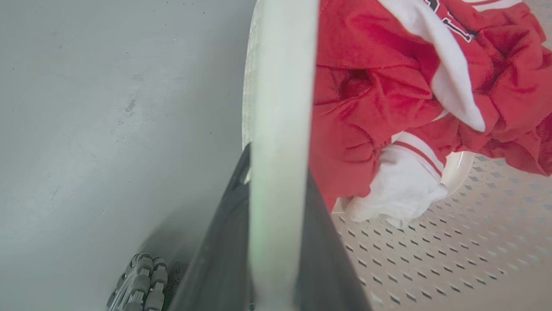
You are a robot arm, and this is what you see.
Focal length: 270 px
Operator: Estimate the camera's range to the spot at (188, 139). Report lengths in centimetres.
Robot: 41.3 centimetres
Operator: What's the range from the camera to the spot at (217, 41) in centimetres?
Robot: 38.3 centimetres
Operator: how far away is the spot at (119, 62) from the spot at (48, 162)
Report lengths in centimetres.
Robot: 17.1 centimetres
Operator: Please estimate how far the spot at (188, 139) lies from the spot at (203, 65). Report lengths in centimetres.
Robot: 11.3 centimetres
